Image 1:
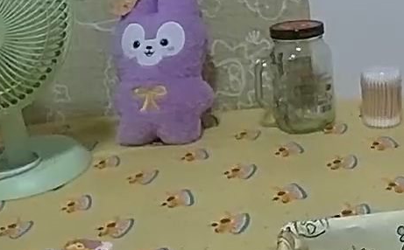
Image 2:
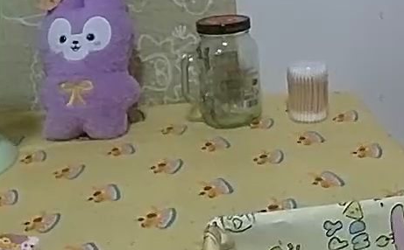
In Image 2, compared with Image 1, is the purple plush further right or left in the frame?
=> left
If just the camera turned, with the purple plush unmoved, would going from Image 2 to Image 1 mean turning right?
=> no
